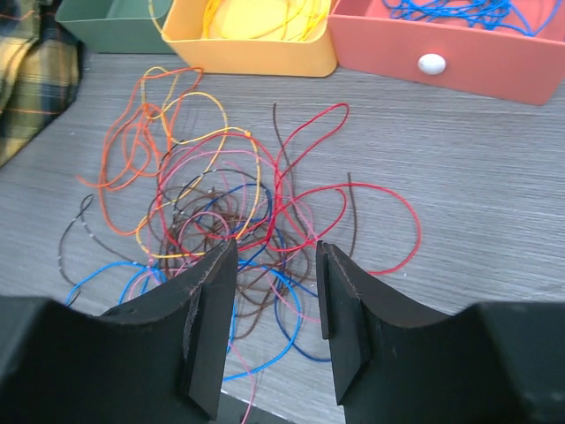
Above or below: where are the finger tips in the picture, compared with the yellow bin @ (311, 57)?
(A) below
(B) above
A
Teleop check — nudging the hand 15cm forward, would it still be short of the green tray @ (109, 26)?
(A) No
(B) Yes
B
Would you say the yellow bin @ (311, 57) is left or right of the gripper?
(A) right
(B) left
A
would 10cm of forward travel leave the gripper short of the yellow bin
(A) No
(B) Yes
B
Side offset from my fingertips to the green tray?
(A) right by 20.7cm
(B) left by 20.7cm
B
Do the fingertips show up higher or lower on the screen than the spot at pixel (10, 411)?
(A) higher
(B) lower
A
